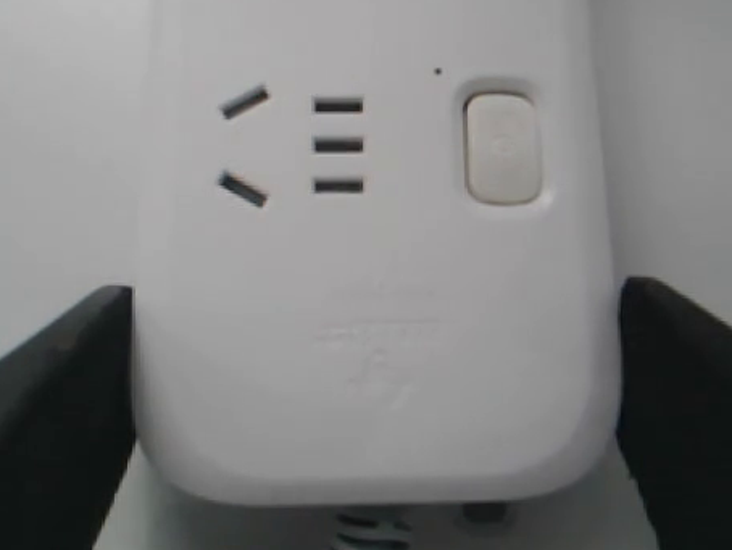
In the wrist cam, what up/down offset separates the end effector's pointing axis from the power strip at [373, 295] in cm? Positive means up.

1.7

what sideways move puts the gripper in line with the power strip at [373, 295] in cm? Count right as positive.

-0.1

